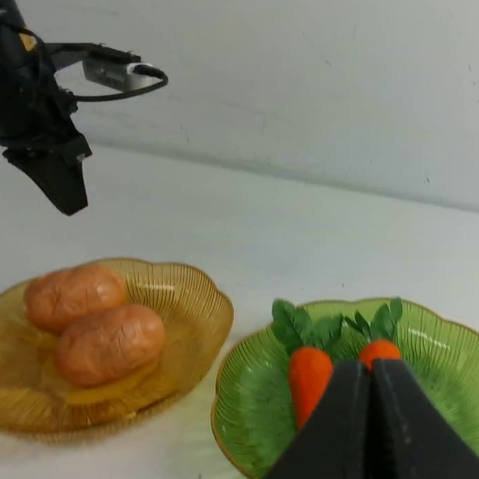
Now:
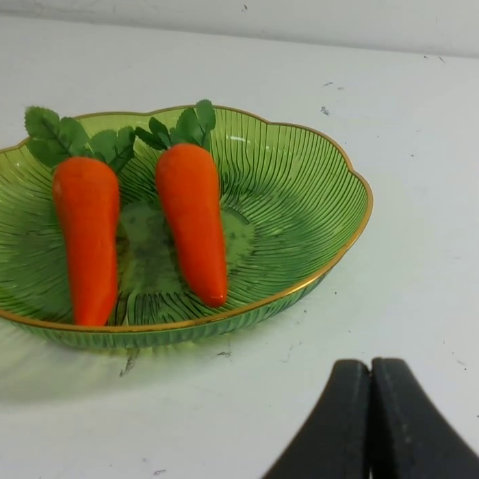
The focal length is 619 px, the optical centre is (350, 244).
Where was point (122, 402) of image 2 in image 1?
out of view
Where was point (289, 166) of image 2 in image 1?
[456, 360]
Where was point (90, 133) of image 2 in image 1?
[314, 319]
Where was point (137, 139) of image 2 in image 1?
[344, 323]
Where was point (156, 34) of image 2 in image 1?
[354, 197]
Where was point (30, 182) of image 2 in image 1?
[271, 357]
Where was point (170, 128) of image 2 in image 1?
[369, 322]
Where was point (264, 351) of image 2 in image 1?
out of view
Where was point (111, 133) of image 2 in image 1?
[327, 320]
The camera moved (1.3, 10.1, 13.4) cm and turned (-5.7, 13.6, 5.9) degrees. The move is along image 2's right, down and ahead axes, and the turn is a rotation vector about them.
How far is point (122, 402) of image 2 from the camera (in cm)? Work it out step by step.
Same point in image 1: out of view, so can't triangulate
Estimated depth ≈ 29.2 cm
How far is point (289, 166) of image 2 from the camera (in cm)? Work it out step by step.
Same point in image 1: (456, 360)
Lens distortion: small
Corrected for the turn = (456, 360) rotated by (5.7, -13.6, -5.9) degrees = (316, 292)
Parallax in y = 292 - 166 = 126 px
Pixels from centre = 292 - 244 = 48 px
Depth = (focal length * move down - pixels from centre * move ahead) / parallax = (619 * 10.1 - 48 * 13.4) / 126 = (6251.9 - 643.2) / 126 = 5608.7 / 126 = 44.5 cm
